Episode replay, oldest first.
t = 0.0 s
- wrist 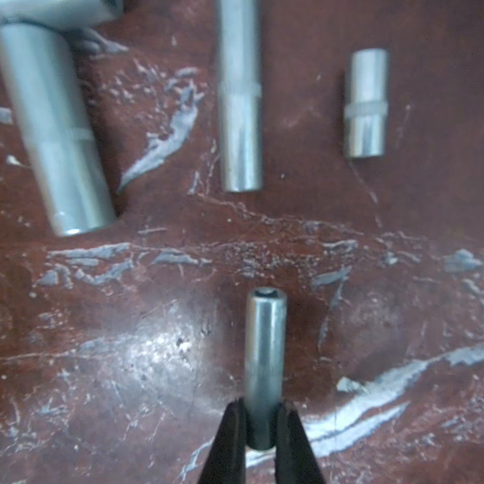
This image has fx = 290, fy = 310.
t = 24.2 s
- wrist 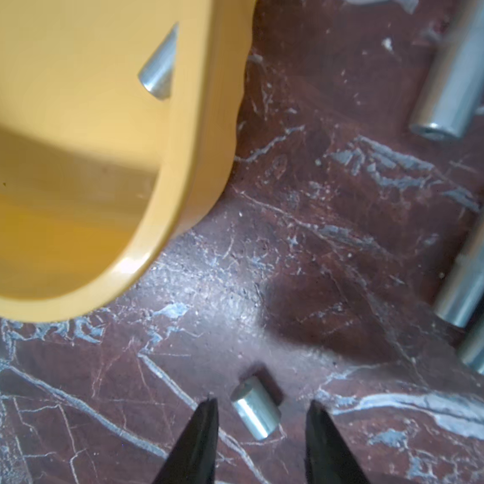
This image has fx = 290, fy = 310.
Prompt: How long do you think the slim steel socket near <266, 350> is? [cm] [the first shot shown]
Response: 4.7 centimetres

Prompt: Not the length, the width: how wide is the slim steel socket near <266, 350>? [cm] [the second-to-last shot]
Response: 1.2 centimetres

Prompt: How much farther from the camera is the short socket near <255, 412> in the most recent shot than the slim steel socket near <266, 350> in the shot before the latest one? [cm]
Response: 4.6 centimetres

